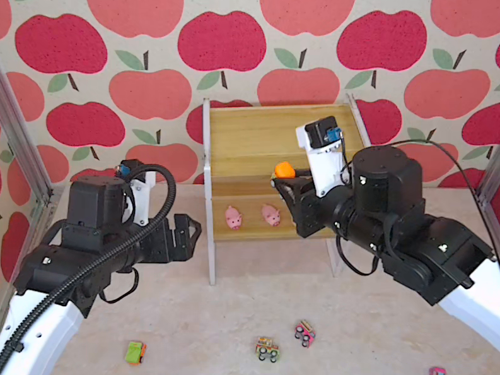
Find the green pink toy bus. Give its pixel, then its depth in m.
(265, 350), 0.915 m
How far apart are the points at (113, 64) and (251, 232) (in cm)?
47.3
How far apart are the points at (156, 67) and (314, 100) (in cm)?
36.7
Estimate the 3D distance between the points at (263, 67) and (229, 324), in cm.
56.7
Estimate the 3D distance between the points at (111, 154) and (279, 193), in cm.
66.4
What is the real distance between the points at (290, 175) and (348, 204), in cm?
12.8
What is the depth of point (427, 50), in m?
0.99
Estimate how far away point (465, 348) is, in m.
0.95
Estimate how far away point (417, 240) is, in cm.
49.2
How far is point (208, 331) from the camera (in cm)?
97.6
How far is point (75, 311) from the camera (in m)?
0.49
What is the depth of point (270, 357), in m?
0.92
